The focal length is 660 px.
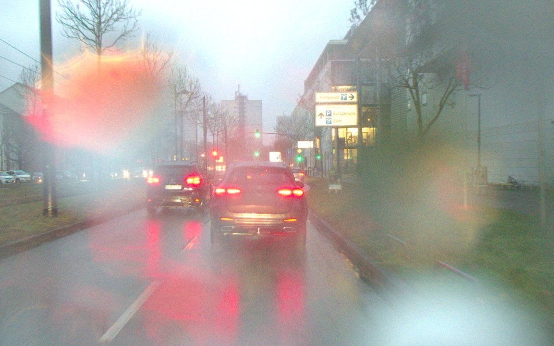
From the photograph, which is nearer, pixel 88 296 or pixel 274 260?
pixel 88 296

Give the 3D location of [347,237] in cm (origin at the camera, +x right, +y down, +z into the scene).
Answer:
(126, 109, 1182)

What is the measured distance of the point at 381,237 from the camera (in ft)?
40.4

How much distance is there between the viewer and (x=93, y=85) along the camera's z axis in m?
23.5

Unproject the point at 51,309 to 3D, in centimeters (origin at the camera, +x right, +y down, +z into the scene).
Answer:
(-238, 138, 696)

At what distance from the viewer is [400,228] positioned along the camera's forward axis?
1353 cm

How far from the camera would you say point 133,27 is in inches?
963

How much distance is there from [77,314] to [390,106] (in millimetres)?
25689

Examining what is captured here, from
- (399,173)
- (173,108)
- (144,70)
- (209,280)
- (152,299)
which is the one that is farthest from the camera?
(173,108)

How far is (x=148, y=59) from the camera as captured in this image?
36.4m

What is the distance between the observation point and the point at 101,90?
23752 millimetres

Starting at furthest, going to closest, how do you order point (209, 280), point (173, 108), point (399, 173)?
point (173, 108) > point (399, 173) > point (209, 280)

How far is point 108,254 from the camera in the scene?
1157 centimetres

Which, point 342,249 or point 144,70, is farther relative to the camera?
point 144,70

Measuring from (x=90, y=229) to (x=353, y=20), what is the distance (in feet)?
37.6

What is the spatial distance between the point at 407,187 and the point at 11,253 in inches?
881

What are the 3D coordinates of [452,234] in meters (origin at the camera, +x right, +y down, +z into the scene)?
(3.43, 1.15, 12.93)

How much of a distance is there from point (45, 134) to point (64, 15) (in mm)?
8107

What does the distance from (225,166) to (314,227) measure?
191cm

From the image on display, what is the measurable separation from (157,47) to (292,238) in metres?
27.1

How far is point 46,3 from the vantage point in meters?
16.6

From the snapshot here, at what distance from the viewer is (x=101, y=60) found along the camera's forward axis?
2381cm

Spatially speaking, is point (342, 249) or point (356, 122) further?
point (356, 122)
